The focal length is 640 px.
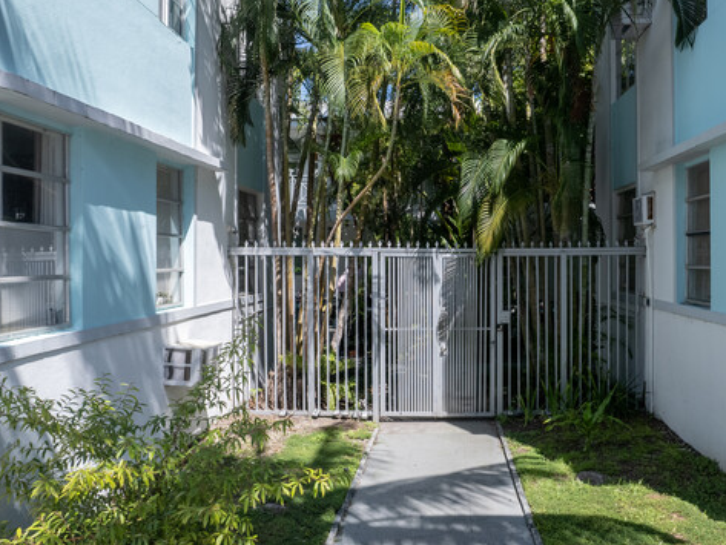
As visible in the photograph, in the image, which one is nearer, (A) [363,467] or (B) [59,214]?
(B) [59,214]

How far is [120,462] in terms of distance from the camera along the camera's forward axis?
3.63 m

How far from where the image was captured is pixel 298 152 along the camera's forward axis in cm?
1002

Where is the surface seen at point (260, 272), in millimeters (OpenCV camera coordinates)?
(-1583, -5, 10160)

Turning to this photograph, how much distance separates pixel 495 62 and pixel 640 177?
2.42m

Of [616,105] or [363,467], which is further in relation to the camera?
[616,105]

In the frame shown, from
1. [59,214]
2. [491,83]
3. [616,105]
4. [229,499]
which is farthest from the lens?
[616,105]

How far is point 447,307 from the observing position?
7995mm

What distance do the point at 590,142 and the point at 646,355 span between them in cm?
279

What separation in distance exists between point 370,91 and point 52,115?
11.5 ft

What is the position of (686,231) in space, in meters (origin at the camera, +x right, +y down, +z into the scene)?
(3.66, -0.47, 7.02)

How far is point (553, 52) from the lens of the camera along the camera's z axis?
7969mm

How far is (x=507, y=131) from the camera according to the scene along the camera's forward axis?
7884 millimetres

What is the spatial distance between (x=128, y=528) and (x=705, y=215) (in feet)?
20.3

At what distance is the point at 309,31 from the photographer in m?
7.22

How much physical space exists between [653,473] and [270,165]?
18.3 feet

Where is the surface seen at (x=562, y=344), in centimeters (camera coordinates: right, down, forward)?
(249, 90, 789)

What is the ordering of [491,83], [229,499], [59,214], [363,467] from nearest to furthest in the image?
[229,499]
[59,214]
[363,467]
[491,83]

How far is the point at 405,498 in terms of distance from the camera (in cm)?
574

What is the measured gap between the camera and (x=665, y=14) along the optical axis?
7138 mm

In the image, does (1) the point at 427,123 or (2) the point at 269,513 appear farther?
(1) the point at 427,123

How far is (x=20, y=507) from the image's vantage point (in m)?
4.31

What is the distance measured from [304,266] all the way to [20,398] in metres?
4.64
